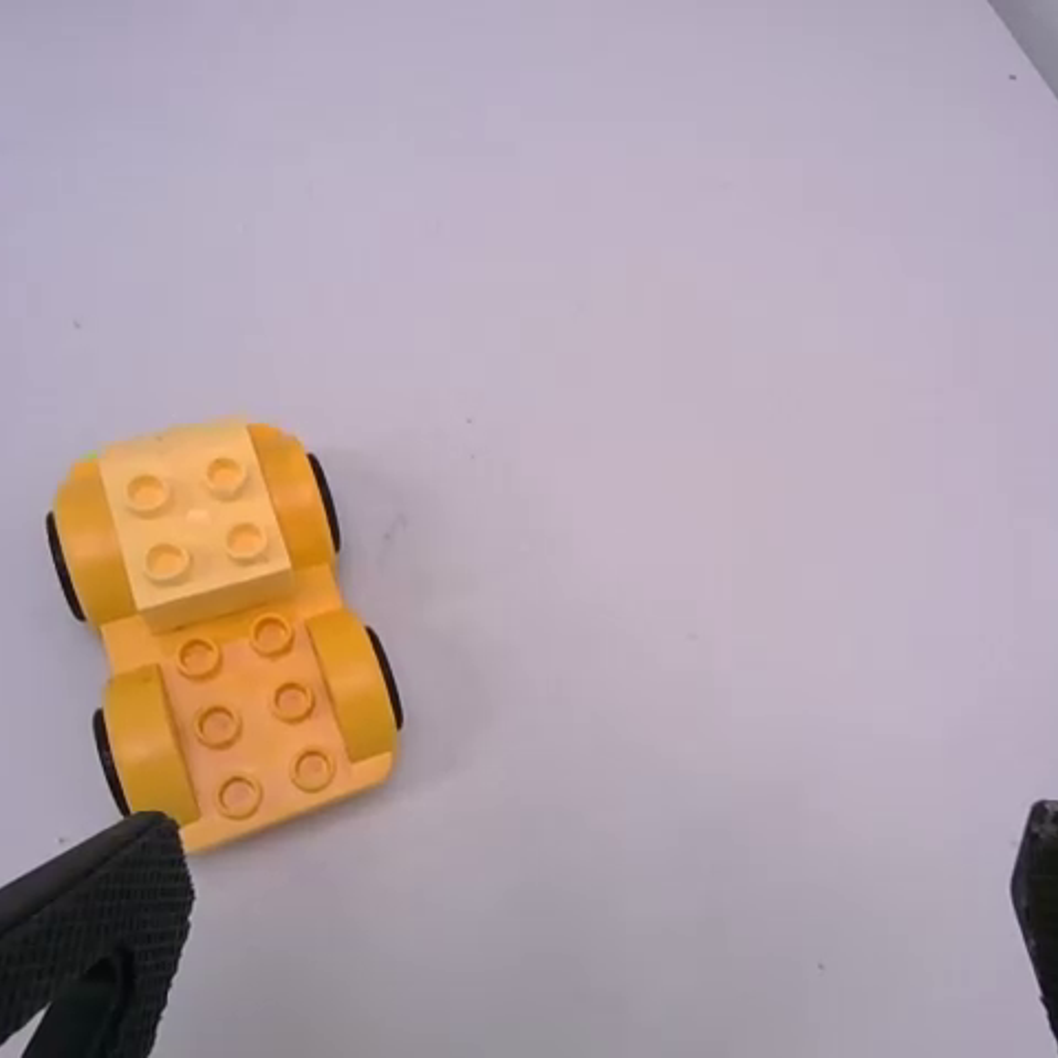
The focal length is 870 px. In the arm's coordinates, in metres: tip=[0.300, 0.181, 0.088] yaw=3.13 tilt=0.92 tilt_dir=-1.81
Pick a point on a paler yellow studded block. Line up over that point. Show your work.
Paler yellow studded block: at (197, 527)
Going straight down, the gripper lands at: (449, 902)
Offset right in the picture ~ -0.064 m
Offset up in the picture ~ 0.071 m
Picture right, in the arm's axes = (cos(yaw), sin(yaw)) = (cos(3.13), sin(3.13)) = (-1.000, 0.012)
Picture up, in the arm's axes = (-sin(yaw), cos(yaw)) = (-0.012, -1.000)
Move = offset right * picture right + offset up * picture up = -0.064 * (-1.000, 0.012) + 0.071 * (-0.012, -1.000) = (0.063, -0.072) m
Target = tip + move = (0.300, 0.181) + (0.063, -0.072) = (0.363, 0.109) m
Distance to move = sqrt(0.063**2 + (-0.072)**2) = 0.096 m
Lined up already (within 0.02 m)? 0.096 >= 0.02, so no
